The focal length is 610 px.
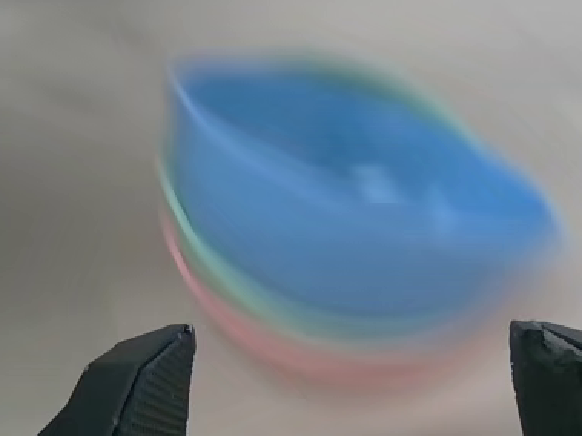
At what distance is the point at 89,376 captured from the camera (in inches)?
2.89

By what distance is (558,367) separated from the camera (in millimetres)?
82

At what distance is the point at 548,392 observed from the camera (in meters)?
0.09

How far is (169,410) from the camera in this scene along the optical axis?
8.5 cm

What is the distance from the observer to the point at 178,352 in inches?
3.61
